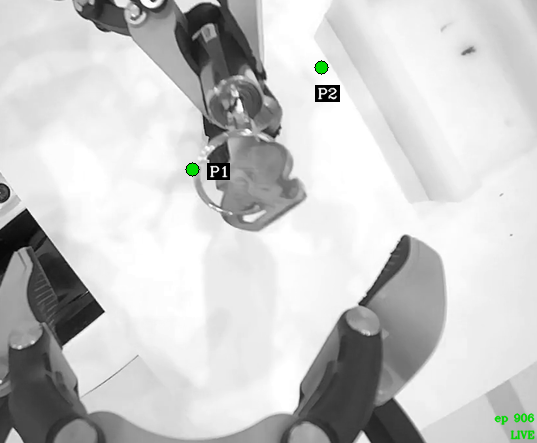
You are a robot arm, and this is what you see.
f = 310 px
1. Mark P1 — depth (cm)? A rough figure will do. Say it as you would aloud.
Thirty-nine centimetres
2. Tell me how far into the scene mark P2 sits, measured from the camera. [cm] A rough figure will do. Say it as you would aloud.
Thirty-nine centimetres
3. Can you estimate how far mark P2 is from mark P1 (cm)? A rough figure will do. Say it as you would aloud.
Twenty centimetres
